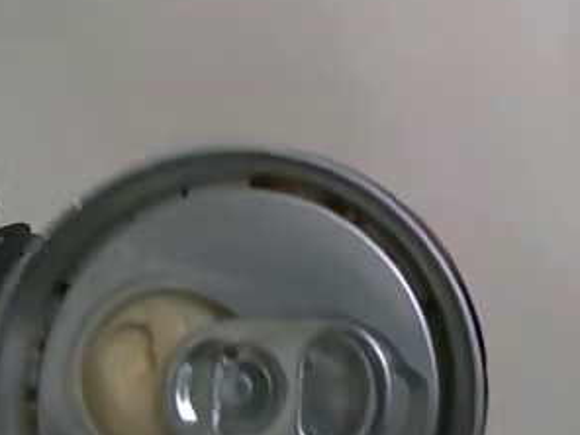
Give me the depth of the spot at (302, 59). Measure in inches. About 9.5 inches.
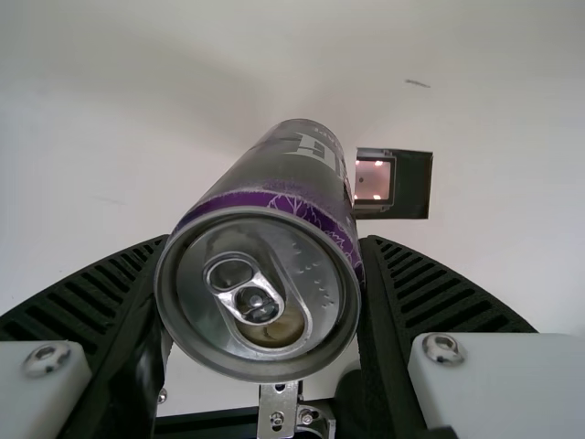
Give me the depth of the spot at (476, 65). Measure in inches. About 12.0 inches.
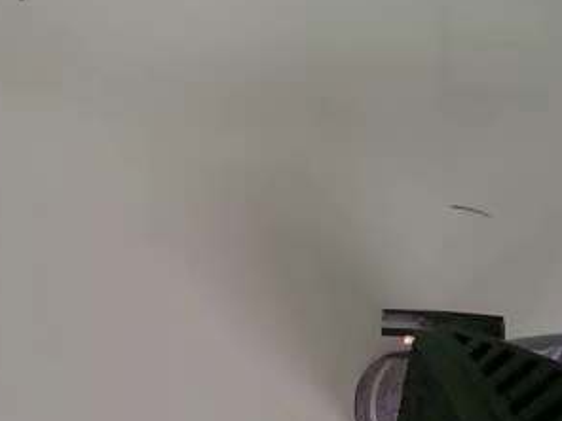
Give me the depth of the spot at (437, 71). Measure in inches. About 16.7 inches.
